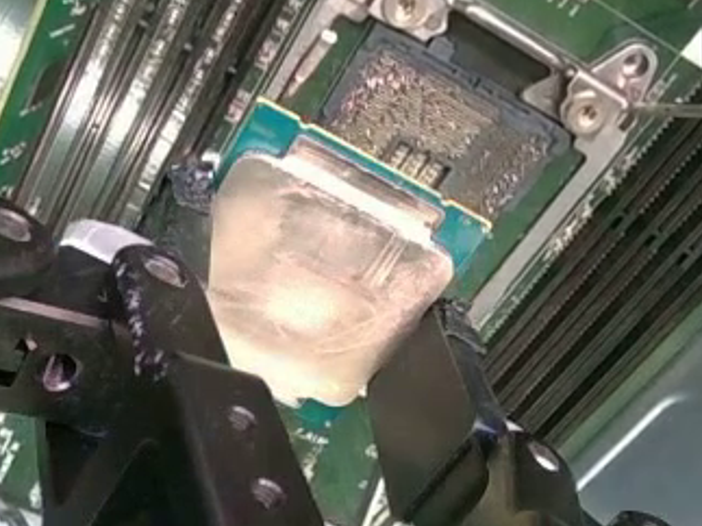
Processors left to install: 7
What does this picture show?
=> A gripper is holding a computer processor next to an open socket on a green circuit board.
Would you say the surface at 483,159 or the surface at 353,287 is farther from the camera?
=> the surface at 483,159
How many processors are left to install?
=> 7 processors
Depth reading at the cpu at 309,261?
=> 14 centimetres
Please verify whether the lens is less than 6.3 centimetres from the surface at 392,270.
=> no
Where along the depth axis is the surface at 5,122, counting from the camera?
=> 16 centimetres
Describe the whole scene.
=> Black gripper fingers hold a processor with a shiny metal top and a blue-green edge over a green circuit board. Behind it is an open socket with a metal frame and screws. Rows of long, narrow slots run along both sides of the socket.
